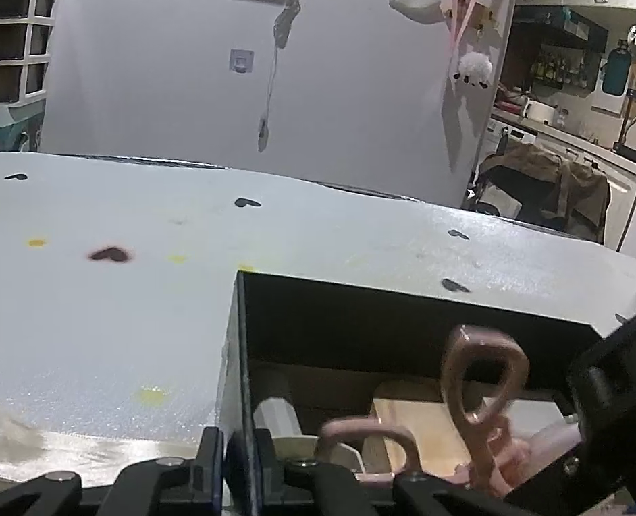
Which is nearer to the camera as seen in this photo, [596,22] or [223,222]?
[223,222]

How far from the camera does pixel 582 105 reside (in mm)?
2837

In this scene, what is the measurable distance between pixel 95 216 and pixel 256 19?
0.872 meters

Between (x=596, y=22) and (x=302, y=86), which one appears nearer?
(x=302, y=86)

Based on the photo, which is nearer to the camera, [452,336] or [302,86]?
[452,336]

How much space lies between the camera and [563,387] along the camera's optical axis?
25.4 centimetres

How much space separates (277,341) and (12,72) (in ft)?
3.118

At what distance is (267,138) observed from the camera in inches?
47.68

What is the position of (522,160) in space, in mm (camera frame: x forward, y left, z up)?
(1253, -549, 267)

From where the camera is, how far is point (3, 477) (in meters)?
0.145

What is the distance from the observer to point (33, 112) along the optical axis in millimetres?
988

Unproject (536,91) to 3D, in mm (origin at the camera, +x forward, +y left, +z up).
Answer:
(3278, -1607, 1230)

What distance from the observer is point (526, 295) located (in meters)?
0.461

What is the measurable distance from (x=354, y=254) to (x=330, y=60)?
860mm

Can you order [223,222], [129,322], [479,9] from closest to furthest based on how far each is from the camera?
[129,322]
[223,222]
[479,9]

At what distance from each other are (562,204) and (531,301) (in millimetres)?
978

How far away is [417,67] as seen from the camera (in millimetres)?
1195

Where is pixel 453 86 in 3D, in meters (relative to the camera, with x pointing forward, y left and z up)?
(1.226, -0.360, 0.447)

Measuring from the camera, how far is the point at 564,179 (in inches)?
49.98

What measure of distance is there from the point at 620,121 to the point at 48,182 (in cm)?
296.2

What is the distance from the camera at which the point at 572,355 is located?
0.819 ft

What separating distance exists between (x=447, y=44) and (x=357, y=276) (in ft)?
3.312

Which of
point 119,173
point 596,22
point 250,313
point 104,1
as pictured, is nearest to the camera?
point 250,313
